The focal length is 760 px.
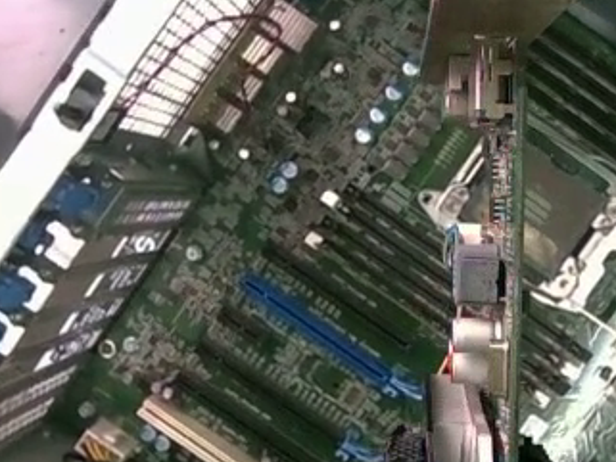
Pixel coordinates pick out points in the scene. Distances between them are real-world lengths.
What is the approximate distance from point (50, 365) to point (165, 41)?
0.174 metres

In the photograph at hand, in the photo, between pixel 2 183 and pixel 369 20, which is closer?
pixel 2 183

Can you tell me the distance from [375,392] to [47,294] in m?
0.170

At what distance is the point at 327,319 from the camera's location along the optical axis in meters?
0.395

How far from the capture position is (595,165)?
0.370 meters

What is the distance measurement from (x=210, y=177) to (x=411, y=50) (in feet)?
0.403

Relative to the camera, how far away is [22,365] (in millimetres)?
330

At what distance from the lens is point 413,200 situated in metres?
0.387

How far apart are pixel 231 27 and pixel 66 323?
15.0 centimetres

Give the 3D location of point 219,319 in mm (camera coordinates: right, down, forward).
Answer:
(-43, 45, 395)

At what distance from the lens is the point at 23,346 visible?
1.048 ft

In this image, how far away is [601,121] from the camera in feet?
1.208

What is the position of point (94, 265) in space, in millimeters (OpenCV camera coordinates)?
(-88, 15, 333)

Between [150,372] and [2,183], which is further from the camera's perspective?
[150,372]

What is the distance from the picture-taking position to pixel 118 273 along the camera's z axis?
364 mm

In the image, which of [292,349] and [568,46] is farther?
[292,349]

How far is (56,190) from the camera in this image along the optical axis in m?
0.263
